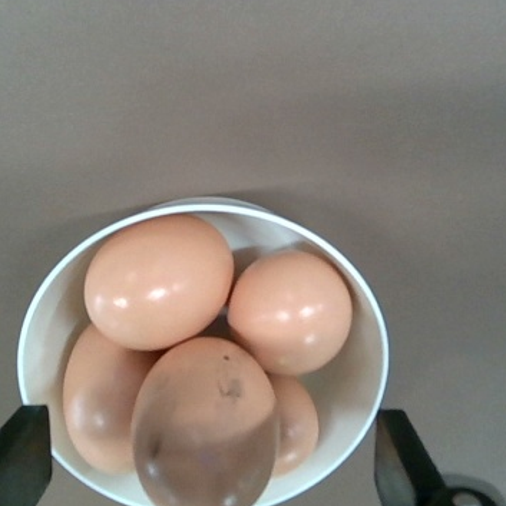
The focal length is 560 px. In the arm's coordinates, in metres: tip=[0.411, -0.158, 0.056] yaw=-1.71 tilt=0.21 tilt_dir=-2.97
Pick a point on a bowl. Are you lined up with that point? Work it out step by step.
Bowl: pixel (347, 387)
Where the gripper would land: (217, 420)
Offset right in the image ≈ 0.046 m
Offset up in the image ≈ -0.011 m (measured parallel to the ground, though from here the point appears above the landing spot)
Image right, in the arm's axes = (cos(yaw), sin(yaw)) = (cos(-1.71), sin(-1.71)) = (-0.139, -0.990)
Image up, in the arm's axes = (-sin(yaw), cos(yaw)) = (0.990, -0.139)
Move = offset right * image right + offset up * image up = 0.046 * (-0.139, -0.990) + (-0.011) * (0.990, -0.139) = (-0.017, -0.044) m
Goal = tip + move = (0.411, -0.158) + (-0.017, -0.044) = (0.394, -0.202) m
Length of the move = sqrt((-0.017)^2 + (-0.044)^2) = 0.047 m
Lined up (within 0.02 m)? 0.047 >= 0.02, so no
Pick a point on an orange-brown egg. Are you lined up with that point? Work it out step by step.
Orange-brown egg: pixel (105, 373)
Where the gripper would land: (217, 420)
Offset right in the image ≈ -0.037 m
Offset up in the image ≈ 0.005 m
Image right, in the arm's axes = (cos(yaw), sin(yaw)) = (cos(-1.71), sin(-1.71)) = (-0.139, -0.990)
Image up, in the arm's axes = (-sin(yaw), cos(yaw)) = (0.990, -0.139)
Move = offset right * image right + offset up * image up = -0.037 * (-0.139, -0.990) + 0.005 * (0.990, -0.139) = (0.010, 0.036) m
Goal = tip + move = (0.411, -0.158) + (0.010, 0.036) = (0.421, -0.122) m
Length of the move = sqrt(0.010^2 + 0.036^2) = 0.037 m
Lined up (within 0.02 m)? 0.037 >= 0.02, so no
